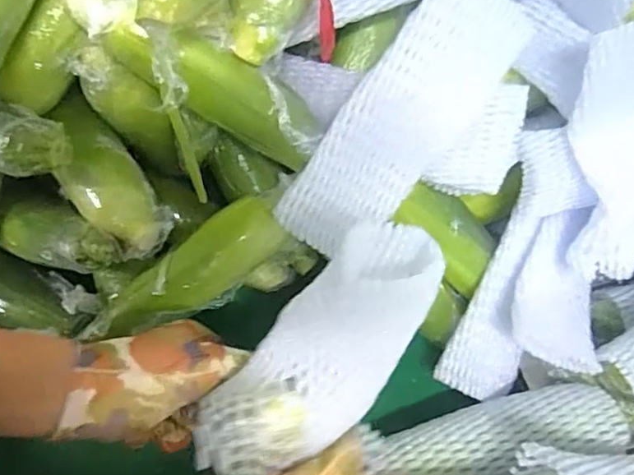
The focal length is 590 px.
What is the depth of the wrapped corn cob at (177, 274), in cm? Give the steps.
Endpoints: (93, 339), (277, 191)
True size ≈ 18.6 cm
Size in pixels = √((277 − 93)² + (339 − 191)²) = 236 px
Distance = focal length × true size ÷ size in pixels = 590 × 18.6 ÷ 236 = 46.5 cm
